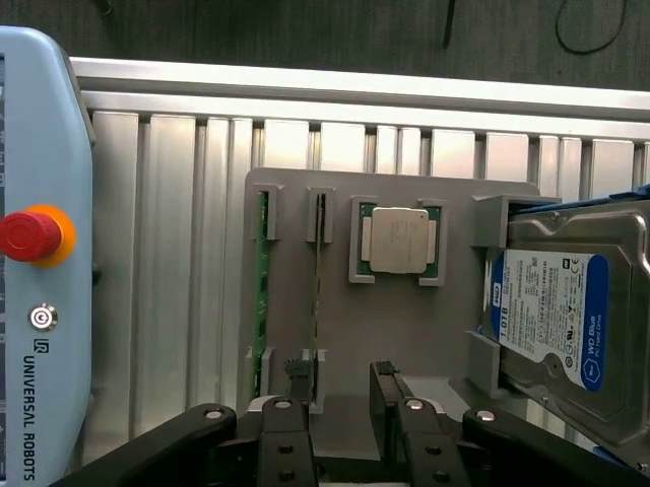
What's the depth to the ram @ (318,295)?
27.7 centimetres
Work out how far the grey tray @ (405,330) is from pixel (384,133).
14.0 centimetres
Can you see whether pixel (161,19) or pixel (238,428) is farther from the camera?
Pixel (161,19)
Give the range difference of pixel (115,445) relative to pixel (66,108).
4.3 centimetres
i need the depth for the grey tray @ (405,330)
28.0 centimetres
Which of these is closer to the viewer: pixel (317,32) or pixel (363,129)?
Pixel (363,129)
